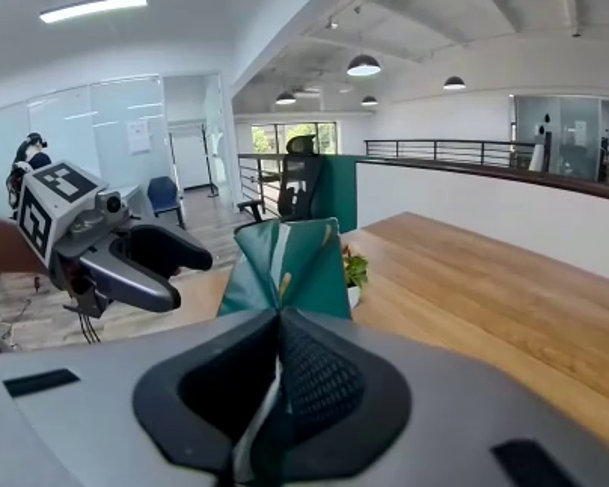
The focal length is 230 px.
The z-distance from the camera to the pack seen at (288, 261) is 0.135 m.
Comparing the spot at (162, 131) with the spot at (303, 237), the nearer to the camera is the spot at (303, 237).
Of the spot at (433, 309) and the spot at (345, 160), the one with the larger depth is the spot at (345, 160).
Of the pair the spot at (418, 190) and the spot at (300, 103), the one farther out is the spot at (300, 103).
